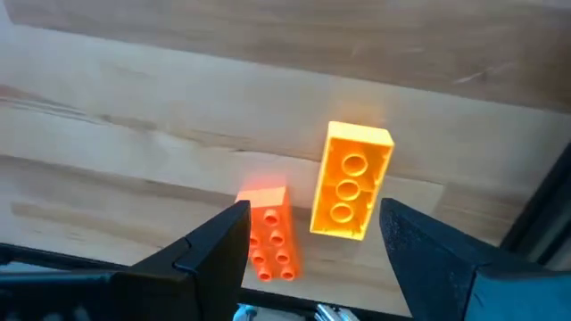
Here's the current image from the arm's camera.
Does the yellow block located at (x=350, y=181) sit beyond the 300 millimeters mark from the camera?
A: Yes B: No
B: No
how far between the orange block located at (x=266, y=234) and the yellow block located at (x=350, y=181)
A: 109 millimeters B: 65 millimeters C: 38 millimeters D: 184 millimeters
B: 65 millimeters
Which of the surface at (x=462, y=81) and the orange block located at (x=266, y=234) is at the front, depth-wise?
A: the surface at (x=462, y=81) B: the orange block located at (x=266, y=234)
A: the surface at (x=462, y=81)
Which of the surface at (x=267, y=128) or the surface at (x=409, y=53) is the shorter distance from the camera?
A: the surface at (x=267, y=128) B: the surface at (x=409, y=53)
B: the surface at (x=409, y=53)
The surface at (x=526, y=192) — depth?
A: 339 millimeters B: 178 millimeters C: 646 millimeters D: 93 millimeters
B: 178 millimeters
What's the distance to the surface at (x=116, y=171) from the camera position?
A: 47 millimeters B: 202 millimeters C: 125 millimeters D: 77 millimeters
B: 202 millimeters
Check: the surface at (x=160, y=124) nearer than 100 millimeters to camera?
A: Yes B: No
B: No
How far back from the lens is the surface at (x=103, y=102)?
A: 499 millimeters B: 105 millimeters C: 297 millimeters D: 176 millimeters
D: 176 millimeters
